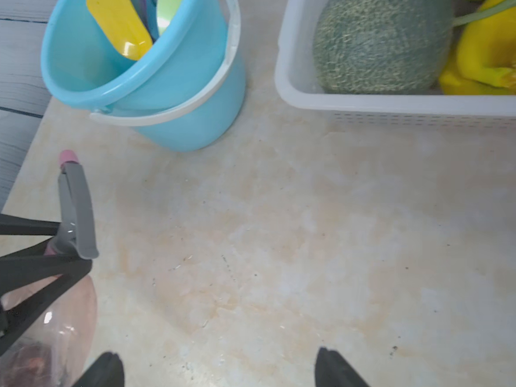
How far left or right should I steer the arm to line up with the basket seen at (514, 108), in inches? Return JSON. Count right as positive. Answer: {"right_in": 7.5}
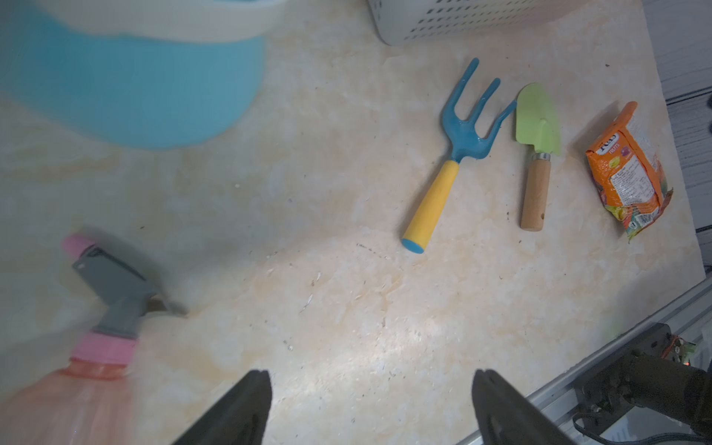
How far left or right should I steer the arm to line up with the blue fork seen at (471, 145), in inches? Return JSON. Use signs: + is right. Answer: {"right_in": 4.8}
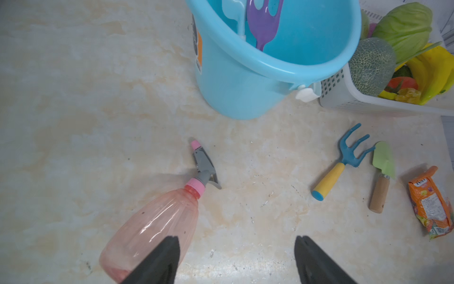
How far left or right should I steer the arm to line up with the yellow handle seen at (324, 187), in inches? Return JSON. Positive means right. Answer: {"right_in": 7.4}
